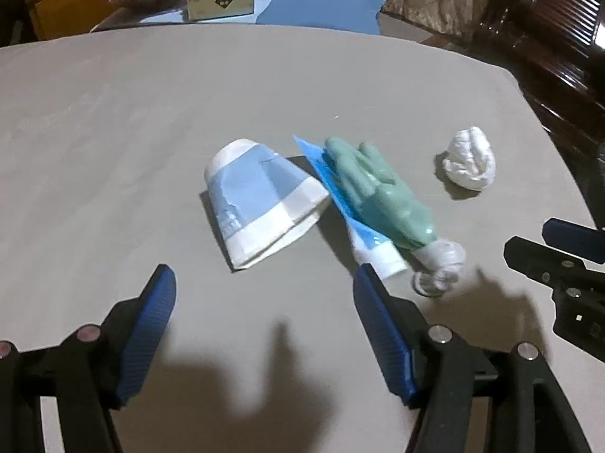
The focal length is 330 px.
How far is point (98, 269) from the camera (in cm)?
21.7
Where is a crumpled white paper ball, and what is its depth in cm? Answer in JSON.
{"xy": [469, 159], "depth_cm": 24.1}
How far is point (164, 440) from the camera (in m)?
0.143
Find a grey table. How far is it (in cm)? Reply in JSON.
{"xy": [50, 139], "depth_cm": 32.0}
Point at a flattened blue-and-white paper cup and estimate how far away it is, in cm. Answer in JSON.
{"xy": [262, 203], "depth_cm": 22.7}
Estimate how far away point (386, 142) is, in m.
0.301
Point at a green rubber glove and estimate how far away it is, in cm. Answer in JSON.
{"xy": [379, 192], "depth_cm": 20.0}
